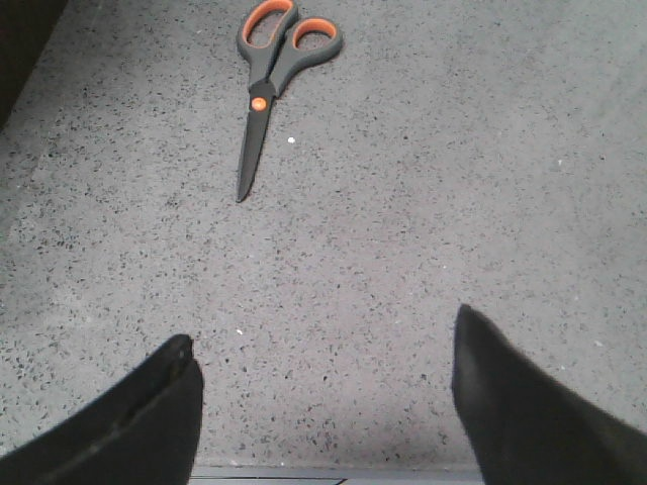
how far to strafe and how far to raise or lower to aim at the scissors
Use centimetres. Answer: 3.9 cm left and 5.9 cm up should do it.
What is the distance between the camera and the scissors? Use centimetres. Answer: The depth is 37.3 cm.
